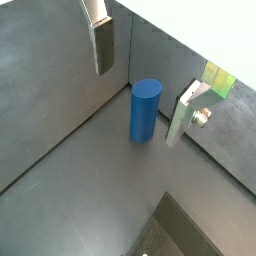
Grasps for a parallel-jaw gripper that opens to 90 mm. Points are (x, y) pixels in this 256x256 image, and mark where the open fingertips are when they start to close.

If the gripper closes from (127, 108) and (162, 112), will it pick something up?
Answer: Yes

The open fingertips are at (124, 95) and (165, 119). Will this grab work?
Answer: Yes

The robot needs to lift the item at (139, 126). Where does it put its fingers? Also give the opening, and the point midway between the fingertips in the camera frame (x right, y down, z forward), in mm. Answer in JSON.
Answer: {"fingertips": [[125, 103], [164, 110]], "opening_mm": 72, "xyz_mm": [37, -31, 290]}

